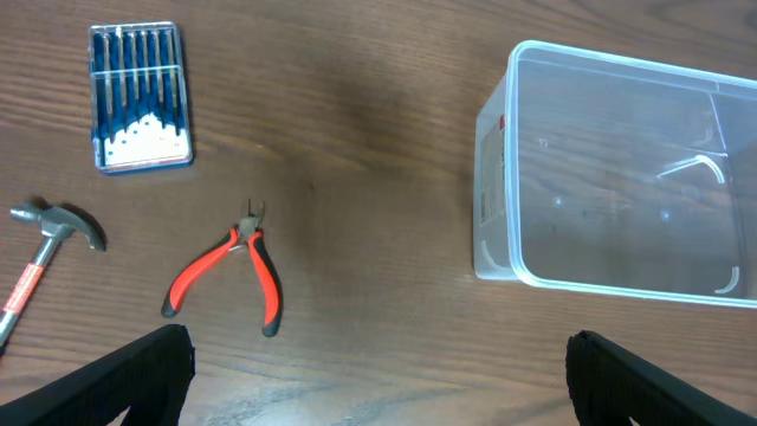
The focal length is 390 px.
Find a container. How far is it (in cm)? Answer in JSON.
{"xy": [616, 179], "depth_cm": 38.3}
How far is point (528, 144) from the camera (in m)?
0.374
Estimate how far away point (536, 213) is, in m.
0.360
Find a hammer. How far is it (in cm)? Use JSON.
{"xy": [59, 223], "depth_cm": 28.6}
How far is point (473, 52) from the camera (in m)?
0.395
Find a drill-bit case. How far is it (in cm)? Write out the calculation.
Pixel: (140, 104)
Edge pixels: (91, 101), (185, 91)
Size in the image = √((185 − 91)² + (101 − 91)²) = 95 px
Real size ≈ 7.5 cm
Distance from the camera = focal length × real size / size in the image = 390 × 7.5 / 95 = 30.8 cm
